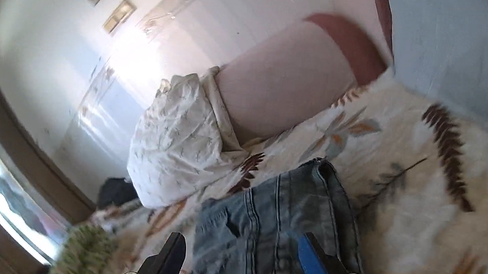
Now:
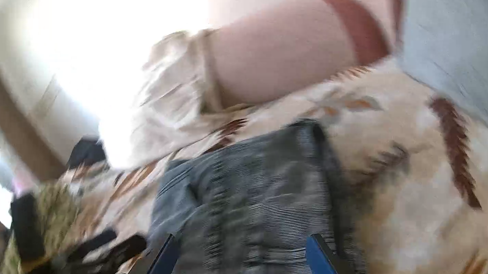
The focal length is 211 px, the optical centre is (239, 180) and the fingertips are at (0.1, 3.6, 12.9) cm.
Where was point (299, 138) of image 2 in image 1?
[313, 175]
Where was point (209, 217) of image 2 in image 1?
[245, 244]
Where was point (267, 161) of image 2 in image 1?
[290, 196]
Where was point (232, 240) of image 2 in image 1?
[263, 257]
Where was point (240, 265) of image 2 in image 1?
[269, 273]
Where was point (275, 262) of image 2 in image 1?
[297, 271]
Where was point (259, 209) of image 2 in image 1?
[286, 235]
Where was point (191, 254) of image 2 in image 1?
[230, 270]
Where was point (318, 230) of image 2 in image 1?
[329, 249]
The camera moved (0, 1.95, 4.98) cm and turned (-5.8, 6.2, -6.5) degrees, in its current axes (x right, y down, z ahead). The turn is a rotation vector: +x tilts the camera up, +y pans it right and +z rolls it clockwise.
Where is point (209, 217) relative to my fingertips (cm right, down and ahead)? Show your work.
Match in image 1: (245, 244)
Lens distortion: small
Without the rotation = (245, 244) rotated by (5.8, -6.2, 6.5) degrees = (216, 221)
Disparity in x = 216 - 209 = 7 px, too small to triangulate
Depth ~ 17.9 cm
Right of the camera = (x - centre x) * depth / focal length = (209 - 239) * 17.9 / 211 = -2.5 cm
Down from the camera = (y - centre y) * depth / focal length = (217 - 180) * 17.9 / 211 = 3.1 cm
From the fingertips = (right, down, depth) - fingertips = (-2.5, 3.1, 17.9) - (0.1, 3.6, 12.9) = (-2.6, -0.5, 5.0) cm
If I closed now, would that point be between the fingertips? no
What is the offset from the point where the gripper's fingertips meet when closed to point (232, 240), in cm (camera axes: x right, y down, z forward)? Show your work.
Match in image 1: (263, 257)
Lens distortion: small
Without the rotation = (263, 257) rotated by (5.8, -6.2, 6.5) degrees = (232, 234)
Disparity in y = 234 - 240 = -6 px, too small to triangulate
Depth ~ 16.1 cm
Right of the camera = (x - centre x) * depth / focal length = (232 - 239) * 16.1 / 211 = -0.5 cm
Down from the camera = (y - centre y) * depth / focal length = (240 - 180) * 16.1 / 211 = 4.6 cm
From the fingertips = (right, down, depth) - fingertips = (-0.5, 4.6, 16.1) - (0.1, 3.6, 12.9) = (-0.6, 1.0, 3.2) cm
If I closed now, would that point be between the fingertips? no
